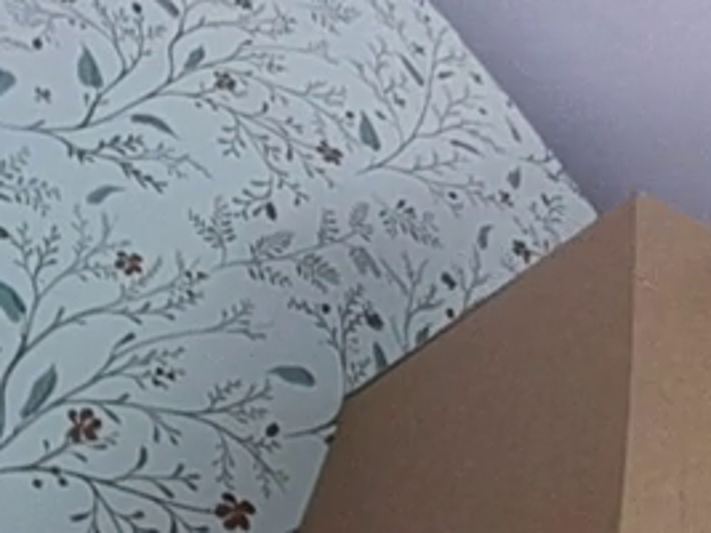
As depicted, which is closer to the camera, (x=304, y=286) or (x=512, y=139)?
(x=304, y=286)

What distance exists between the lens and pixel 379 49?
0.661 metres

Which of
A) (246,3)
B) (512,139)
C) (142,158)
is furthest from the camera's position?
(512,139)

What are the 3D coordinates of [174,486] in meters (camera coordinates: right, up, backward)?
(-0.073, -0.089, -0.355)

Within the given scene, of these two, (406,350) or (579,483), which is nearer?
(579,483)

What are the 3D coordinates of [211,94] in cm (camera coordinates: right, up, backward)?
(-8.0, 9.9, -51.0)

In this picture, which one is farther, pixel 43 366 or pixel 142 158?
pixel 142 158

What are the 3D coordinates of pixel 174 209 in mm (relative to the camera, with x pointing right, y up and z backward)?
(-89, 29, -442)

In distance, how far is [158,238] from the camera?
0.423m

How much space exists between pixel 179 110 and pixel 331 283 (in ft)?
0.410

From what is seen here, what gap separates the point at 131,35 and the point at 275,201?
0.417 feet

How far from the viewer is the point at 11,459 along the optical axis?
1.037ft

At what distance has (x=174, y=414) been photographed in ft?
1.229

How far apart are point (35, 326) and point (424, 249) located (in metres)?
0.265

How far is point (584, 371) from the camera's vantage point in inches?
10.94

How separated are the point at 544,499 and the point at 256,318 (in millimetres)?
215

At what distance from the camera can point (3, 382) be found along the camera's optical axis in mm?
332

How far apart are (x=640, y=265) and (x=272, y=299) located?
0.205 metres

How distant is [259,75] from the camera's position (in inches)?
21.57

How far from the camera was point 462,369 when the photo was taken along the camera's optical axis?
35.3 cm

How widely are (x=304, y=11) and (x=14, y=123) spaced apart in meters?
0.276

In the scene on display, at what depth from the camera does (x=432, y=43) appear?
2.369ft

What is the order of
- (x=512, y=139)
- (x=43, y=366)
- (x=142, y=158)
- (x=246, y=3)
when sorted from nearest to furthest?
(x=43, y=366) → (x=142, y=158) → (x=246, y=3) → (x=512, y=139)
